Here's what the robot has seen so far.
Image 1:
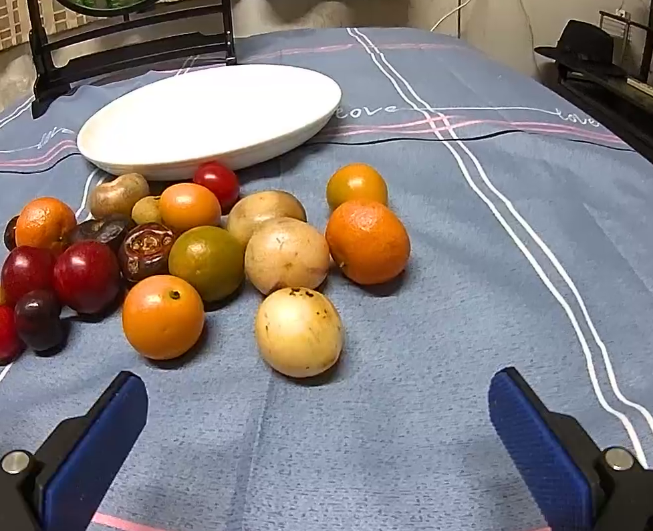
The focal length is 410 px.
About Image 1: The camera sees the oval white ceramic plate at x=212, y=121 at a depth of 0.388 meters.
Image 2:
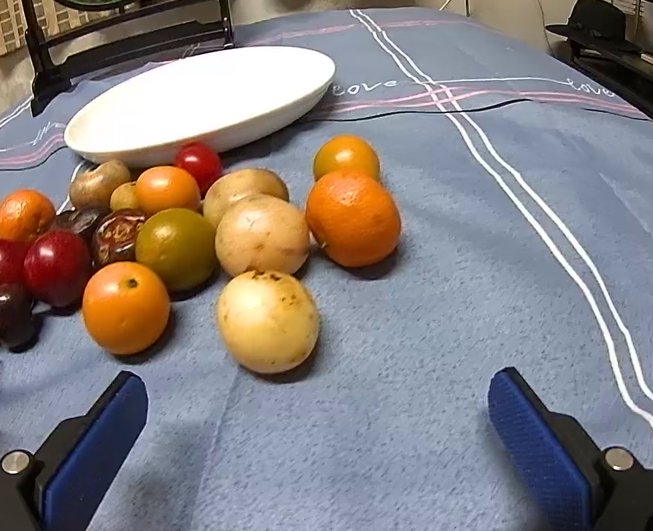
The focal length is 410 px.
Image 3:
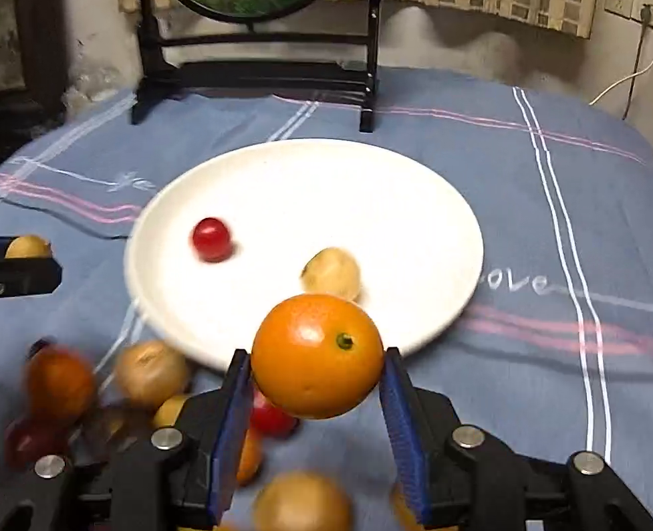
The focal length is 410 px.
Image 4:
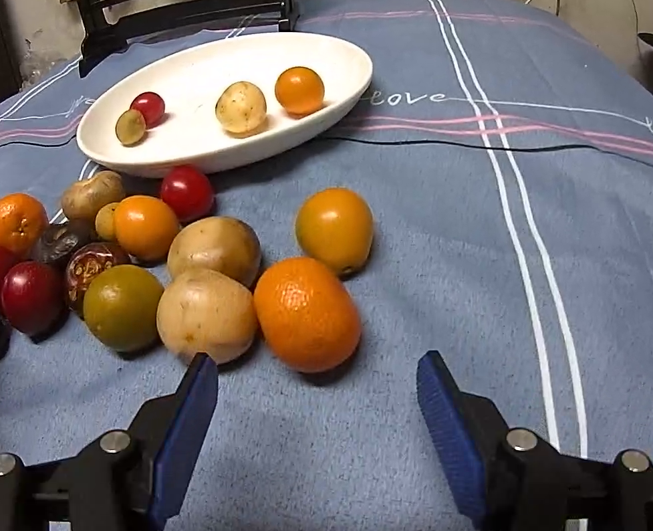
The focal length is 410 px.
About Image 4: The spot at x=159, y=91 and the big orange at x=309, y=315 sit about 0.345 meters from each other.
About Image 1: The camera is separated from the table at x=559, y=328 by 0.179 meters.
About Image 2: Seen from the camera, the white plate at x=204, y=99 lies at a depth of 0.379 meters.
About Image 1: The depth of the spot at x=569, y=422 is 0.076 meters.
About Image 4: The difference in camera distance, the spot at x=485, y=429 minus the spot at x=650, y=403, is -0.046 meters.
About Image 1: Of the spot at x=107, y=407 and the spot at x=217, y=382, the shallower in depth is the spot at x=107, y=407.
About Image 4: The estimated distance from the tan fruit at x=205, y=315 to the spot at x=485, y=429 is 0.106 meters.
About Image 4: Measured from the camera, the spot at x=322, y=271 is 0.150 meters away.
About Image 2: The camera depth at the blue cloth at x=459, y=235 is 0.196 meters.
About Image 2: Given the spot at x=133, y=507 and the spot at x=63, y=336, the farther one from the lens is the spot at x=63, y=336.
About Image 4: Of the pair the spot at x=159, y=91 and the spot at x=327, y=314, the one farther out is the spot at x=159, y=91.
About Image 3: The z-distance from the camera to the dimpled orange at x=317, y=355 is 0.100 meters.
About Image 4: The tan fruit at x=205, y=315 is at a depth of 0.148 meters.
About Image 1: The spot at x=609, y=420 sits 0.137 meters from the camera.
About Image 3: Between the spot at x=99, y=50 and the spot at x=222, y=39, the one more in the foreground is the spot at x=222, y=39.
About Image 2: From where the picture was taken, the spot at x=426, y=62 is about 0.406 meters away.
